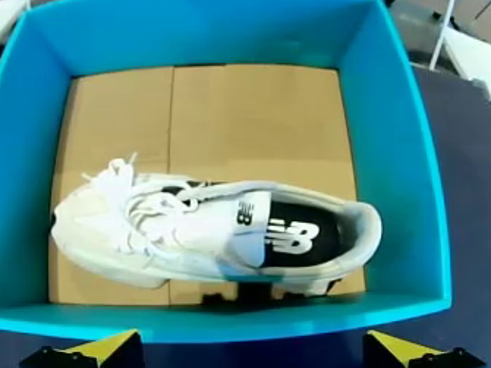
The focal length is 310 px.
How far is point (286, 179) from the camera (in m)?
0.333
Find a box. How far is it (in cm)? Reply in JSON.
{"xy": [179, 21], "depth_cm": 26.6}
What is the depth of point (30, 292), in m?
0.250
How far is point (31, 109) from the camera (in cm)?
24.7
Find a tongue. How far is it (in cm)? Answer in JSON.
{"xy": [224, 226], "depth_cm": 21.1}
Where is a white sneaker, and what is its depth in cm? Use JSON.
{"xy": [147, 230], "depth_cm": 22.4}
